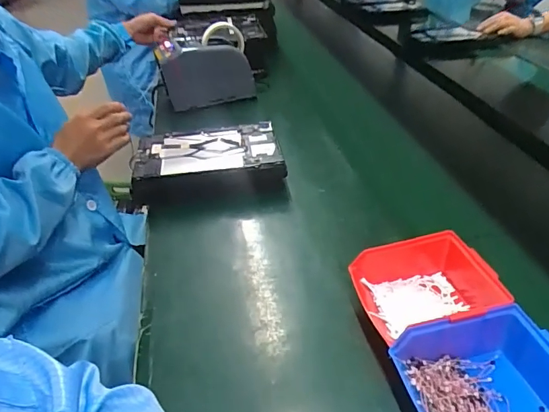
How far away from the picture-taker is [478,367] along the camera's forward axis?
0.45 m

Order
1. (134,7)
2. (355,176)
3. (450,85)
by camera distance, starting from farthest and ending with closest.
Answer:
(134,7)
(450,85)
(355,176)

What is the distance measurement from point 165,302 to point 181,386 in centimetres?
12.1

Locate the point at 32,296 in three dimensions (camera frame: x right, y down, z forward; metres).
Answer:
(-0.380, 0.142, 0.686)

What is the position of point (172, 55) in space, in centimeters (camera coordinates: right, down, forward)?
(-22.9, -33.8, 98.3)

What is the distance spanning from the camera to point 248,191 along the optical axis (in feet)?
2.35

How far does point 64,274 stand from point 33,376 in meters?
0.43

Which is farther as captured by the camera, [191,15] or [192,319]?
[191,15]

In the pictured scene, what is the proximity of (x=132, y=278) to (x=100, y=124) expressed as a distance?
11.10 inches

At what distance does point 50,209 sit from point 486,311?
58.6 cm

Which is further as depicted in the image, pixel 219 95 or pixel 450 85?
pixel 450 85

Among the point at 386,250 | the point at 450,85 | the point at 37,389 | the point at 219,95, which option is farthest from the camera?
the point at 450,85

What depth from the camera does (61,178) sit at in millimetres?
659

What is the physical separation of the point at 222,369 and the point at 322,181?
15.22 inches

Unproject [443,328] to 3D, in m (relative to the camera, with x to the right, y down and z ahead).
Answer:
(0.165, 0.120, 0.426)

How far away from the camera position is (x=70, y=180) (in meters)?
0.66

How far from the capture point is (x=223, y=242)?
649 millimetres

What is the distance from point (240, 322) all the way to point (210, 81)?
0.67m

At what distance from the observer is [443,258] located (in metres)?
0.55

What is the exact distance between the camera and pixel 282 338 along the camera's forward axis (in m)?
0.49

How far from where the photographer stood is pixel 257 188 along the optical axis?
2.358ft

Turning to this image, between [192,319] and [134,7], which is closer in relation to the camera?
[192,319]

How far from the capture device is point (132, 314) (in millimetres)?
748
